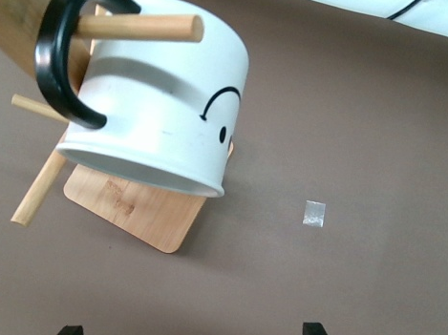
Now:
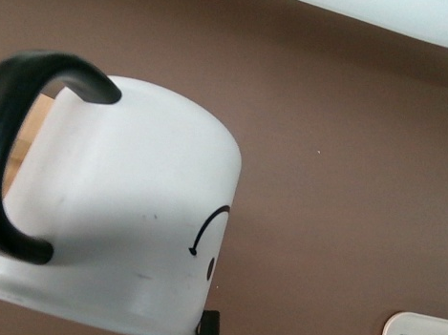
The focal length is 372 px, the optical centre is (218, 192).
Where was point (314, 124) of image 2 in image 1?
out of view
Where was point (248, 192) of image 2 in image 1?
[409, 234]
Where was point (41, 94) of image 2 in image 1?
hidden
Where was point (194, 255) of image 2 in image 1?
moved
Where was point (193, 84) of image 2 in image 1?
[349, 118]
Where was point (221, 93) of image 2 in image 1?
[377, 128]
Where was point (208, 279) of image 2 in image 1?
moved
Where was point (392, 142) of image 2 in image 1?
out of view
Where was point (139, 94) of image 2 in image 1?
moved
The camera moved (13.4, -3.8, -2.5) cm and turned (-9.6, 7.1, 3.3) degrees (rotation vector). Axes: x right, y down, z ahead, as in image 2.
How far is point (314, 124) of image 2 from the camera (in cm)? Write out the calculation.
Match in image 1: out of view, so can't triangulate
Depth ≈ 50.9 cm
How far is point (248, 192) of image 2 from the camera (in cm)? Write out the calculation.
Match in image 1: (409, 234)
Lens distortion: small
With the camera's turn undone = (409, 234) rotated by (9.6, -7.1, -3.3) degrees = (354, 162)
Disparity in x = 354 - 248 = 106 px
Pixels from centre = 354 - 218 = 136 px
Depth = (focal length × move right - pixels from centre × move ahead) / disparity = (372 × 13.4 - 136 × (-2.5)) / 106 = (4984.8 - (-340)) / 106 = 5324.8 / 106 = 50.2 cm
